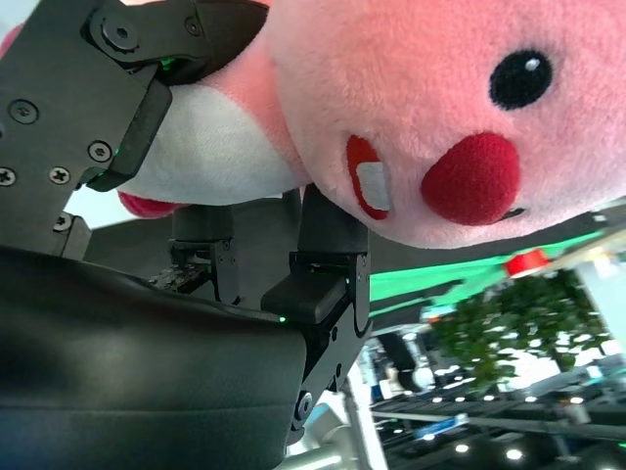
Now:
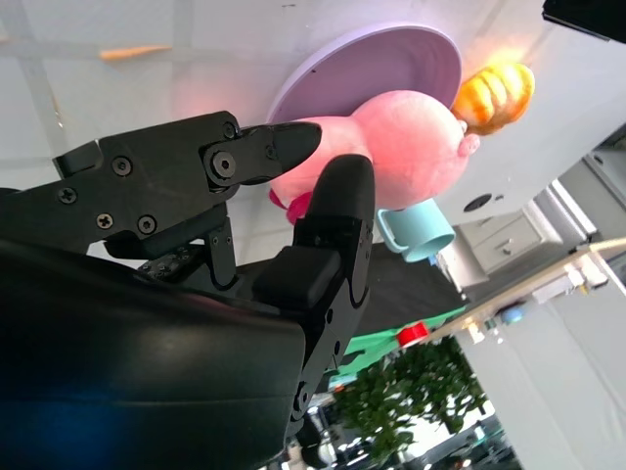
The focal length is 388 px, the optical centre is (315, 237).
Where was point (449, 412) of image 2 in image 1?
[560, 349]
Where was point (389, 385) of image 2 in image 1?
[492, 317]
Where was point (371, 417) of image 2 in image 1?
[469, 348]
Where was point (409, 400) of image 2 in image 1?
[514, 334]
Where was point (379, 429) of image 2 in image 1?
[477, 360]
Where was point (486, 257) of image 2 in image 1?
out of view
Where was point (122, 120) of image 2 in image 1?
out of view
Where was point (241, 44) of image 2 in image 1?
out of view
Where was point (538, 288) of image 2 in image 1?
out of view
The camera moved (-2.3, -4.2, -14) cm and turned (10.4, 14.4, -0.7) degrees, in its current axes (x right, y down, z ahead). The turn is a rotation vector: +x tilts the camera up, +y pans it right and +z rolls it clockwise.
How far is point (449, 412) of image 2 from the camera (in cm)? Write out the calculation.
In image 1: (560, 349)
Lens distortion: small
Corrected for the turn = (560, 349) rotated by (-10.4, -14.4, 0.7) degrees = (450, 414)
Shift in y = 414 − 412 = 2 px, too small to triangulate
Depth by eye ≈ 375.1 cm
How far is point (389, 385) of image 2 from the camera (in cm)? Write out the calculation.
In image 1: (492, 317)
Lens distortion: small
Corrected for the turn = (492, 317) rotated by (-10.4, -14.4, 0.7) degrees = (389, 386)
Shift in y = 386 − 385 = 1 px, too small to triangulate
Depth by eye ≈ 392.7 cm
